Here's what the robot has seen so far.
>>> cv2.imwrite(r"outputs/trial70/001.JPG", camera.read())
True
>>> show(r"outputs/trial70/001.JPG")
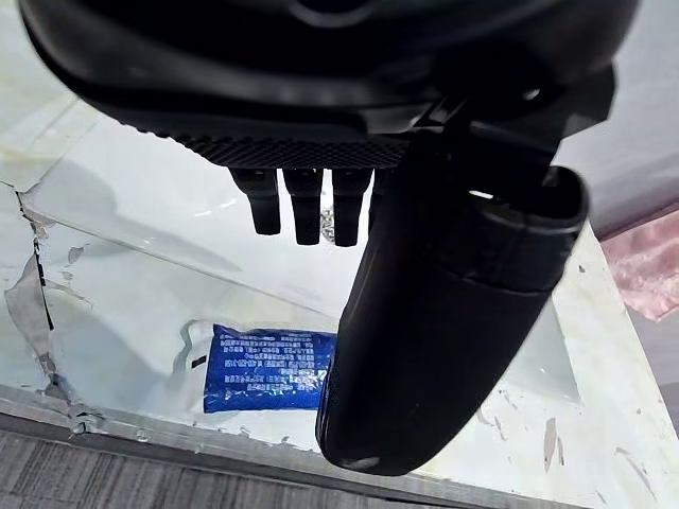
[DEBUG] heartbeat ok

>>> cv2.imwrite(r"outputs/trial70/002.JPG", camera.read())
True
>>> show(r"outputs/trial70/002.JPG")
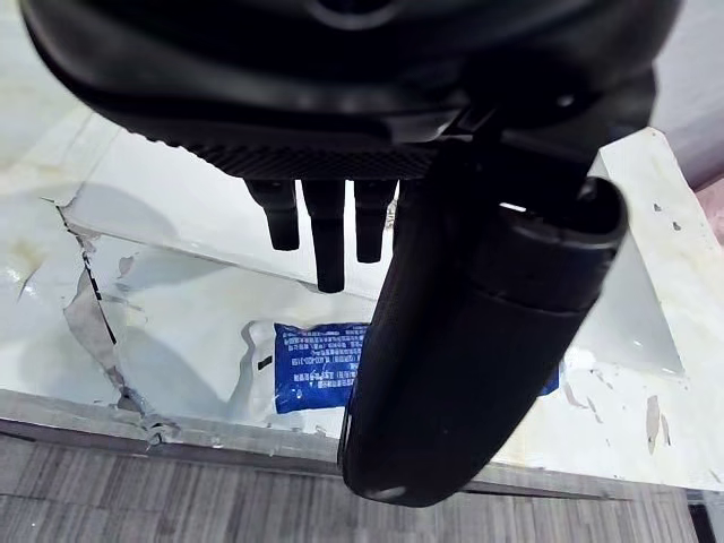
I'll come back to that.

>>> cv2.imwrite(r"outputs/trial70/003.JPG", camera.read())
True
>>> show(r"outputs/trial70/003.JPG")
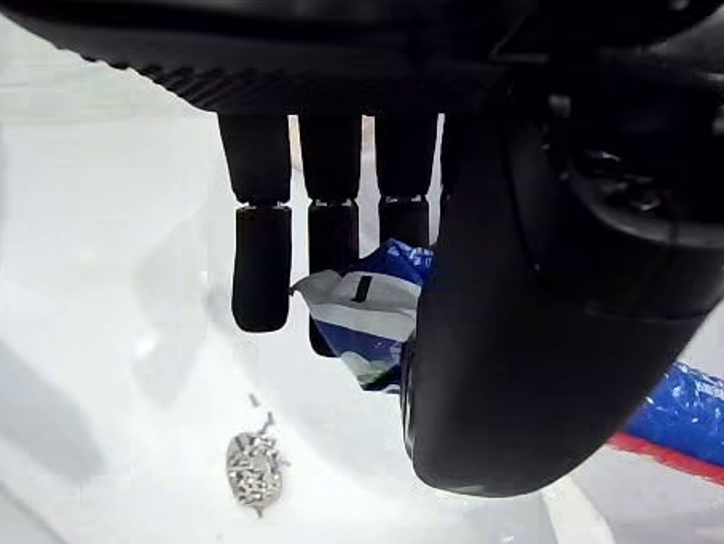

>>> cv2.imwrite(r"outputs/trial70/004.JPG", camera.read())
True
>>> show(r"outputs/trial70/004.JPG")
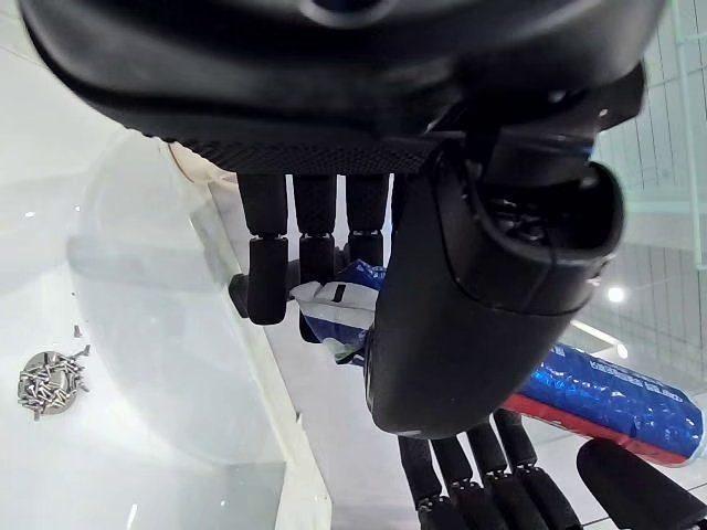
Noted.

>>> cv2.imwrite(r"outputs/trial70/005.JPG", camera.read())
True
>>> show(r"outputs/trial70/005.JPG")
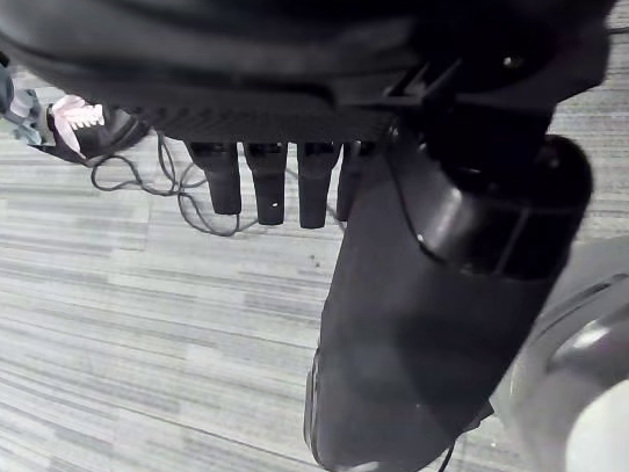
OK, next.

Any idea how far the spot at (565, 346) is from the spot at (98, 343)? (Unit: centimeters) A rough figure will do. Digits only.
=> 90
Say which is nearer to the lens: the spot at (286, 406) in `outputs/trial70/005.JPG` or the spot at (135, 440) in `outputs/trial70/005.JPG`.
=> spot at (286, 406) in `outputs/trial70/005.JPG`
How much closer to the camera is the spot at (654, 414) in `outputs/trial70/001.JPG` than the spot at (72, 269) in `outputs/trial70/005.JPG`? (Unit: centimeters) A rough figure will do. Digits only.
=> 43
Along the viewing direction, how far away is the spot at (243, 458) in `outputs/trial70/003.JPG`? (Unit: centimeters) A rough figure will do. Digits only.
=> 40
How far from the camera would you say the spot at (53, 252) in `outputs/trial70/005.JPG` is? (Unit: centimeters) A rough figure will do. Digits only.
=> 84
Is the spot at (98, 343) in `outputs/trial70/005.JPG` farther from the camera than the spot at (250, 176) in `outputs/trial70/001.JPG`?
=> yes
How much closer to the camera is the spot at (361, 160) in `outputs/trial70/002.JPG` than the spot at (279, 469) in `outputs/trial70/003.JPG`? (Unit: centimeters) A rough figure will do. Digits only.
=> 35
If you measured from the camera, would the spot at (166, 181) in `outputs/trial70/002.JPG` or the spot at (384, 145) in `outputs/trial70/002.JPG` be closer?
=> spot at (384, 145) in `outputs/trial70/002.JPG`
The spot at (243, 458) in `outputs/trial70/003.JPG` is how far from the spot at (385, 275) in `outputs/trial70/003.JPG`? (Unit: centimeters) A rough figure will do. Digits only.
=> 32
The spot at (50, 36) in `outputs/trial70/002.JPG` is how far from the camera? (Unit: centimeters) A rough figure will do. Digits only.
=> 4
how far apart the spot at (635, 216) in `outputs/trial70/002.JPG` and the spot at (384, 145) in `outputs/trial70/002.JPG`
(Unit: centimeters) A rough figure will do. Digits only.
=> 50
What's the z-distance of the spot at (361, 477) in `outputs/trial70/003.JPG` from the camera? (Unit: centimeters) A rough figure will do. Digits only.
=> 45
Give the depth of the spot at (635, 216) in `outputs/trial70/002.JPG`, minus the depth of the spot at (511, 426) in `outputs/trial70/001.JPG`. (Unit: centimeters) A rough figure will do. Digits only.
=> 16
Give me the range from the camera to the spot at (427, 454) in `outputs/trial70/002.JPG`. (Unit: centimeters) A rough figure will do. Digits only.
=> 7
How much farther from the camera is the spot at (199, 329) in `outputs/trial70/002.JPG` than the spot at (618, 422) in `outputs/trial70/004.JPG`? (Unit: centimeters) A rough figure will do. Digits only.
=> 6
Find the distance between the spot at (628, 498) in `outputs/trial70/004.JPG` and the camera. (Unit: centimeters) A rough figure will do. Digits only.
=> 12
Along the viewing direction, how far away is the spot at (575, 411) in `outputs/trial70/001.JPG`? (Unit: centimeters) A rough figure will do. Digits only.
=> 32
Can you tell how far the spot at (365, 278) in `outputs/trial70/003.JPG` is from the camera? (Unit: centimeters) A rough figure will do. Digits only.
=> 13
